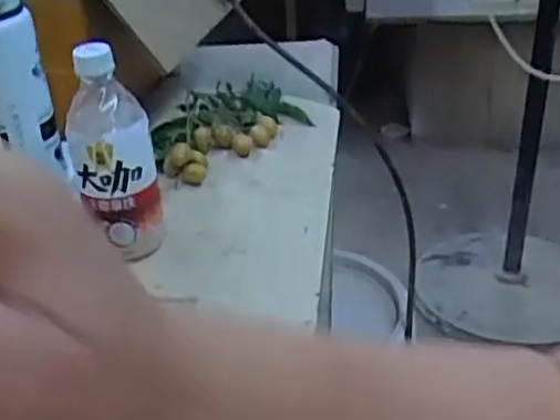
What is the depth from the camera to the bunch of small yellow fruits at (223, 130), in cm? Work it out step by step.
Edge pixels: (157, 169), (289, 102)
Real span across the line of sight ~ 16.9 cm
Span in pixels = sqrt((289 - 157)**2 + (169 - 102)**2) = 148 px
Focal length ~ 770 px
Depth = focal length * real span / span in pixels = 770 * 16.9 / 148 = 87.9 cm
